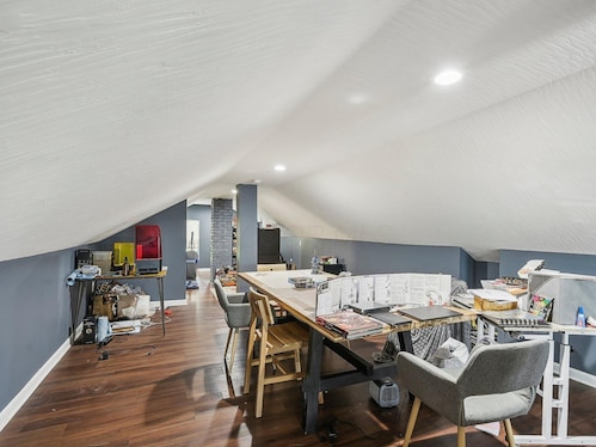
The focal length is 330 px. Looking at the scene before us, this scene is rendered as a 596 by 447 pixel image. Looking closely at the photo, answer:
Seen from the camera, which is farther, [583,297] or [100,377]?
[100,377]

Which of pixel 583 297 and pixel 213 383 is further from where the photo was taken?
pixel 213 383

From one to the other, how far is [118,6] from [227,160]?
280 cm

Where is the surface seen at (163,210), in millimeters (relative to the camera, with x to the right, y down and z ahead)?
(-2172, -195, 5571)

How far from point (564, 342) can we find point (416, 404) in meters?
1.02

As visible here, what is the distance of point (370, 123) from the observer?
8.83 feet

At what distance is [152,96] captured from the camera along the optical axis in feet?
2.87

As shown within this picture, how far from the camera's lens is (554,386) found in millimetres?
2779

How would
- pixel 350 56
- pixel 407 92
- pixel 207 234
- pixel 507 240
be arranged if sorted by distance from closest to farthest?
pixel 350 56
pixel 407 92
pixel 507 240
pixel 207 234

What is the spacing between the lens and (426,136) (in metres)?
2.83

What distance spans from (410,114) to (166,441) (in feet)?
8.90

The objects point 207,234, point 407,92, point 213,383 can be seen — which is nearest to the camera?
point 407,92

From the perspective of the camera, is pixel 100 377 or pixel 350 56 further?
pixel 100 377

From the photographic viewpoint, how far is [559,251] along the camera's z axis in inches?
119

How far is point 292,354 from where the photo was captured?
297 centimetres

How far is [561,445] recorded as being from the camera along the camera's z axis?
1913 mm

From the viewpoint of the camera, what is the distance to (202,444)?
2.01 metres

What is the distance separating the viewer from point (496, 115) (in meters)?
2.24

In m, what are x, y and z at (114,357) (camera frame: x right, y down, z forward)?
(-1.84, 1.35, 3.42)

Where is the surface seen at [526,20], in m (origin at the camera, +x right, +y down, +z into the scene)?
(0.95, -0.84, 1.37)

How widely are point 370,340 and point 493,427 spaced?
1.78 meters

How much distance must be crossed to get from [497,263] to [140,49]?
15.1ft

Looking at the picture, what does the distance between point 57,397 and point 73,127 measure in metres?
2.74
